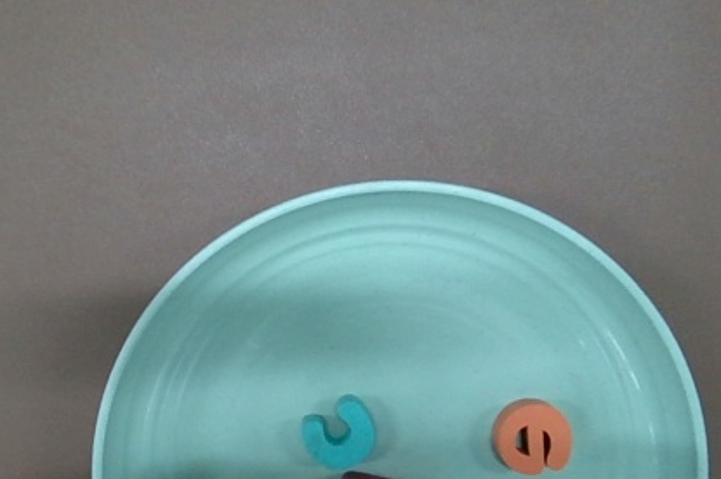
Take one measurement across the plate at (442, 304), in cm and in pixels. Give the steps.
Physical size ≈ 19.4 cm
Edge pixels: (94, 447), (704, 447)
Apparent size = 704 - 94 = 610 px
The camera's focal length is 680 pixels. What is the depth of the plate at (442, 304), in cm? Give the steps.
Depth = focal length * physical size / apparent size = 680 * 19.4 / 610 = 21.6 cm
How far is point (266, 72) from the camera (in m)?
0.226
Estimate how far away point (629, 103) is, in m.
0.224
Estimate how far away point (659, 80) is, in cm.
22.3
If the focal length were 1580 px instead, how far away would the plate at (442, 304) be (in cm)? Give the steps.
Depth = focal length * physical size / apparent size = 1580 * 19.4 / 610 = 50.2 cm
